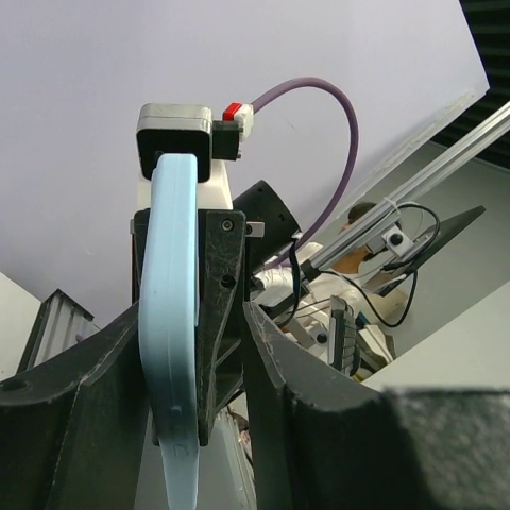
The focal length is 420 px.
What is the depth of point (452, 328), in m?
2.364
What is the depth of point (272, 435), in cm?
7.0
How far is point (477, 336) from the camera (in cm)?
223.8
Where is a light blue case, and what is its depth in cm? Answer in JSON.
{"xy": [168, 296], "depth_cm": 9.5}
